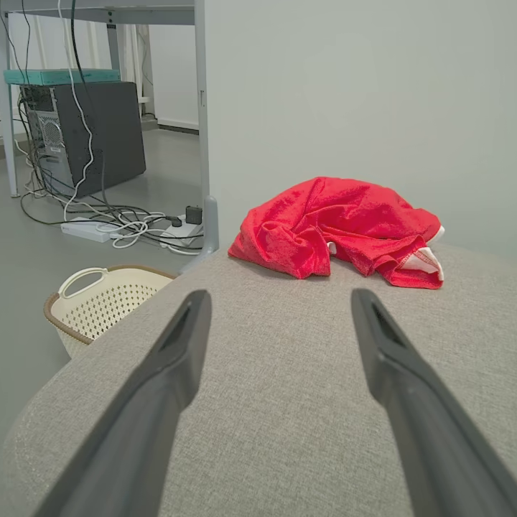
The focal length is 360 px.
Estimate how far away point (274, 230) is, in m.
0.382
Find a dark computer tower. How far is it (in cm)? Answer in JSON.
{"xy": [109, 105], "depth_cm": 144.0}
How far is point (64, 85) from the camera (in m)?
1.250
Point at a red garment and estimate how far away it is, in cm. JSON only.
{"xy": [349, 212], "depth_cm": 44.6}
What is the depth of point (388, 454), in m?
0.218
